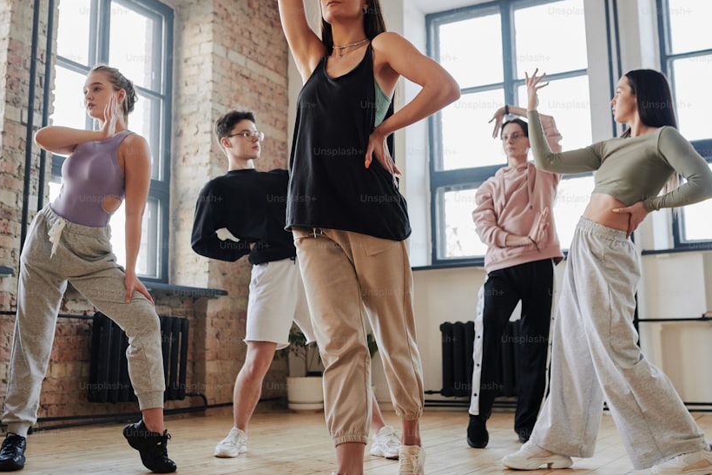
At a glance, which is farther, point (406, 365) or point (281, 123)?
point (281, 123)

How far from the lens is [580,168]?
9.21 feet

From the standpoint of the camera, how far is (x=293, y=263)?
130 inches

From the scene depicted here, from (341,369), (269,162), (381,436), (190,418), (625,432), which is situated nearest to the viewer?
(341,369)

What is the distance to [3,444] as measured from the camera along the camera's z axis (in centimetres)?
277

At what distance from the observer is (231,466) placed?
285 centimetres

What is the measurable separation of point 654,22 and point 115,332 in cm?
431

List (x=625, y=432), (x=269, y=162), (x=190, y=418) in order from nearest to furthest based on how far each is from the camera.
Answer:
(x=625, y=432) < (x=190, y=418) < (x=269, y=162)

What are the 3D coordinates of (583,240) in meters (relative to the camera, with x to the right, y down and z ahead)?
(0.72, 0.01, 2.63)

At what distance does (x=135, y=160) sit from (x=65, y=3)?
9.25 feet

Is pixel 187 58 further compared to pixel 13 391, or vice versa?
pixel 187 58

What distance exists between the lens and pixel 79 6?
5178 millimetres

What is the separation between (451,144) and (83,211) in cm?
428

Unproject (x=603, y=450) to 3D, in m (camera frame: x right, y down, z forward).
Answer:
(0.96, 0.82, 3.23)

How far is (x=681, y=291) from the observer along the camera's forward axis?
17.0 feet

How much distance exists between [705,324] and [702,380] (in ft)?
1.14

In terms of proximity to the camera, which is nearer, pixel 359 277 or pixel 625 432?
pixel 359 277

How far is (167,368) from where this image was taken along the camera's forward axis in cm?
504

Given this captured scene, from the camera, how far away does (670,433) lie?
7.99 ft

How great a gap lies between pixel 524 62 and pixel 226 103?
2.35 meters

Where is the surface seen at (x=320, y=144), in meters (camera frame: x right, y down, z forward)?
(-0.09, -0.22, 1.98)

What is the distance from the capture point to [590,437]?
2.62 meters

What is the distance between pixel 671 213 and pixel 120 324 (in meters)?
4.14
